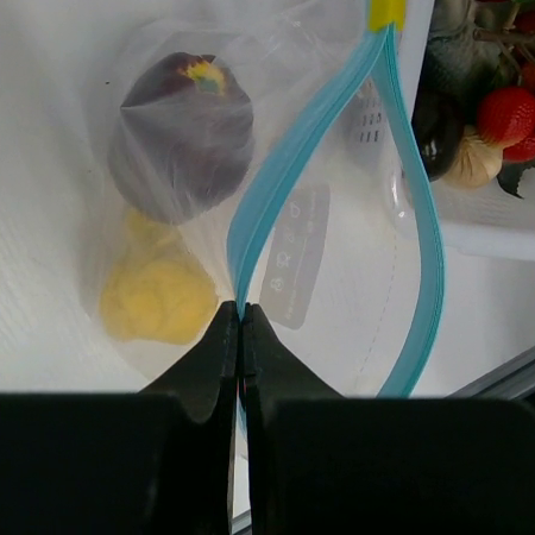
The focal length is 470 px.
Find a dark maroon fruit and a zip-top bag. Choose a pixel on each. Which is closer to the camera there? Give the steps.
Dark maroon fruit: at (183, 131), depth ≈ 28.2 cm
Zip-top bag: at (332, 262), depth ≈ 35.3 cm
Depths: 28.2 < 35.3
Closer to the camera: dark maroon fruit
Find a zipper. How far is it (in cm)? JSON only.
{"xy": [299, 144], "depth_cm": 13.6}
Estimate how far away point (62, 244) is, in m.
0.285
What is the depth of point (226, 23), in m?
0.284
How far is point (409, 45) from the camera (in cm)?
21.7
